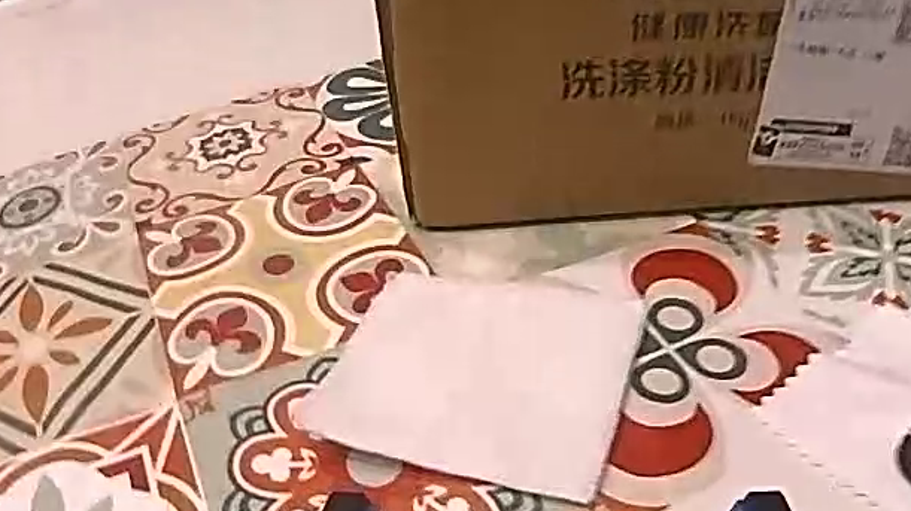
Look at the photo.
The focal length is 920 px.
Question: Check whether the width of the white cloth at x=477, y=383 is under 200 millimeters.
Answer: Yes.

